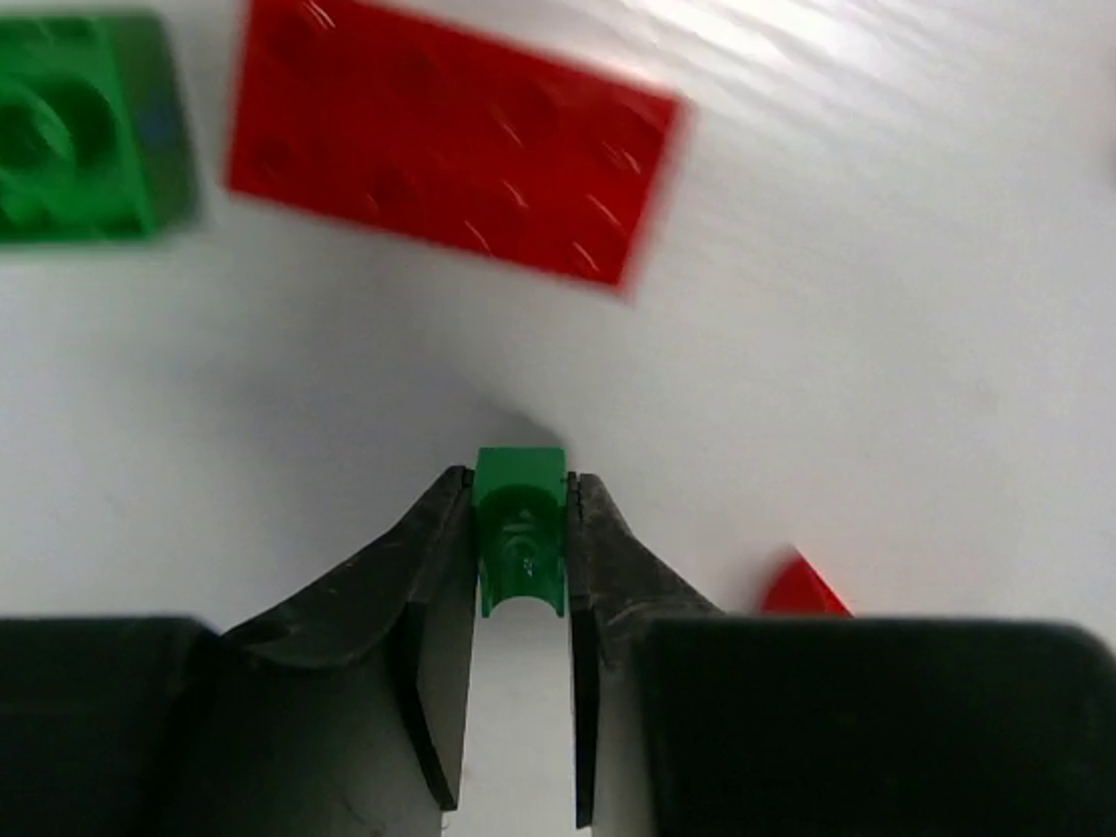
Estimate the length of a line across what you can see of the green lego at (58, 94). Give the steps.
Physical span ≈ 2.9 cm
Edge pixels: (57, 14), (62, 241)
Span in pixels = √((62 - 57)² + (241 - 14)²) = 227 px
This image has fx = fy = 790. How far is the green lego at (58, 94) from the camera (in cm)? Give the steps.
Distance = focal length × physical span / span in pixels = 790 × 2.9 / 227 = 10.1 cm
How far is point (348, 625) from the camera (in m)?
0.077
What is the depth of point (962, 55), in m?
0.130
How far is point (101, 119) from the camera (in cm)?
10.6
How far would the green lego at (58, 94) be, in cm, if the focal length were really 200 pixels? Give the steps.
Distance = focal length × physical span / span in pixels = 200 × 2.9 / 227 = 2.6 cm
